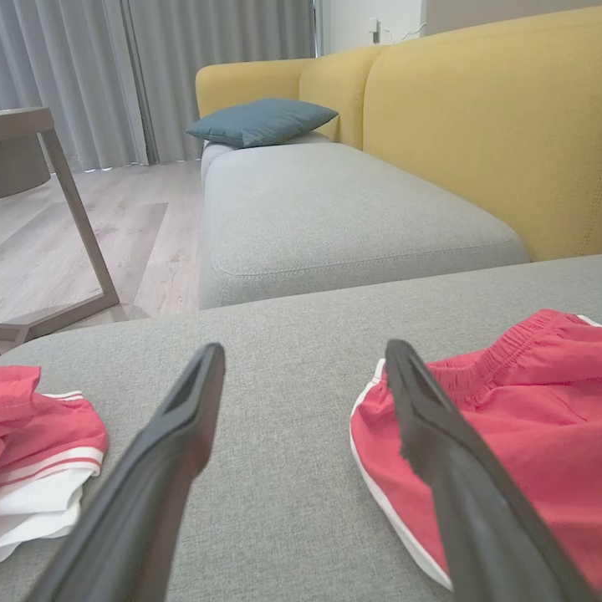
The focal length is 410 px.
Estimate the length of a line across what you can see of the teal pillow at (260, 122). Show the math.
Real span ≈ 62.9 cm
Opposite edges: (190, 134), (334, 110)
Apparent span = √((334 − 190)² + (134 − 110)²) = 146 px
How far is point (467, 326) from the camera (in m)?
0.37
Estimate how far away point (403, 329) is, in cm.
37.7
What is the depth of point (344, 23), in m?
2.52
